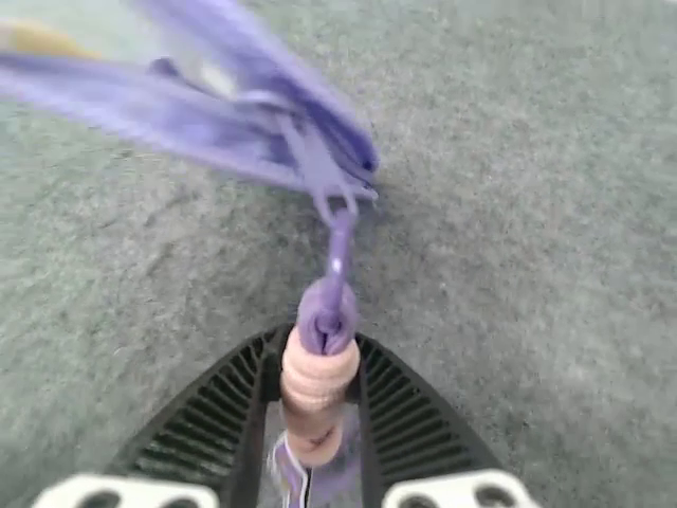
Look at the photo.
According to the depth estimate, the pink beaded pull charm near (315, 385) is 4.1 in from the camera.
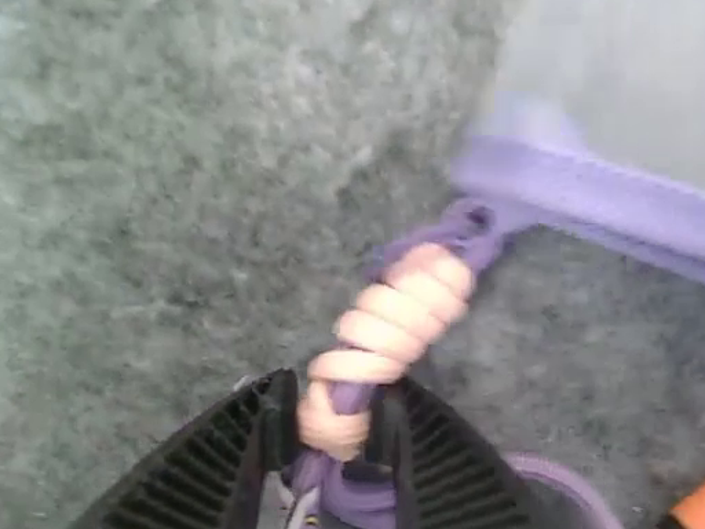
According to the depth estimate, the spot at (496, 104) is 5.0 in from the camera.
